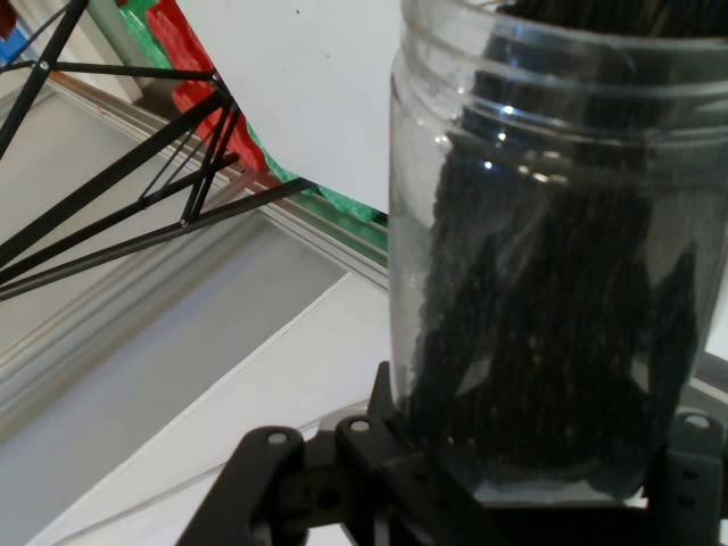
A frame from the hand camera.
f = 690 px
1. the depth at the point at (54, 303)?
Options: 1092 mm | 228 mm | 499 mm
1092 mm
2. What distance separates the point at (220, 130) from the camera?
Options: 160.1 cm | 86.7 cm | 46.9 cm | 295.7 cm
86.7 cm
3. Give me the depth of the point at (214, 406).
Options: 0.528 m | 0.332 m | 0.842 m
0.842 m
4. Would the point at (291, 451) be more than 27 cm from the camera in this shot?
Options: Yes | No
No
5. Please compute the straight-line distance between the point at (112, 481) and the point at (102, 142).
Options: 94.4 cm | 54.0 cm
94.4 cm
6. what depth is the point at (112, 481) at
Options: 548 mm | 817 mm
817 mm
